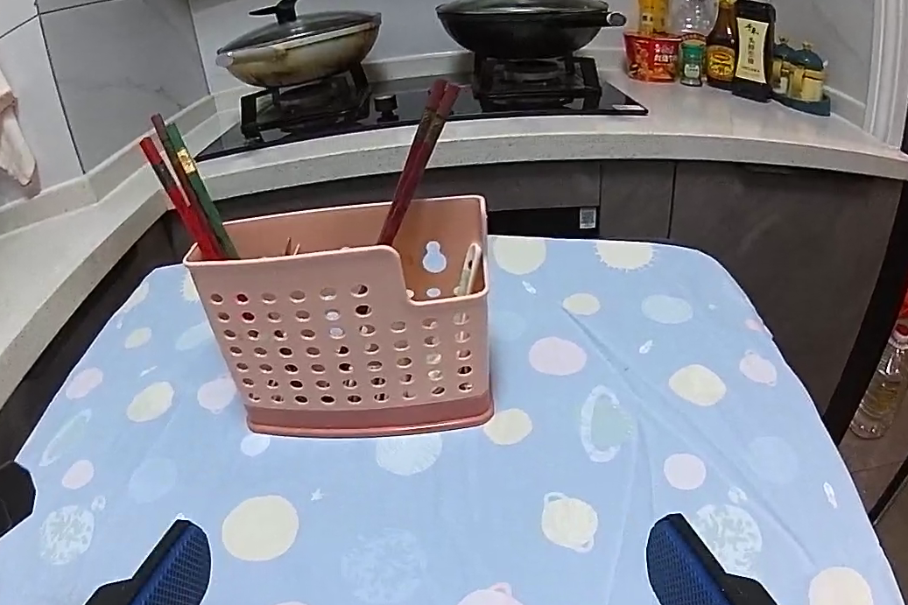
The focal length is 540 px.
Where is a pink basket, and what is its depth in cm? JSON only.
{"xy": [350, 334], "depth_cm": 33.0}
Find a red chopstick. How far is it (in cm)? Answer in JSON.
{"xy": [443, 92], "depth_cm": 28.6}
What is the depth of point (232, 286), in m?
0.312
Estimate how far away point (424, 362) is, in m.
0.347
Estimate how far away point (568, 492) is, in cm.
32.7
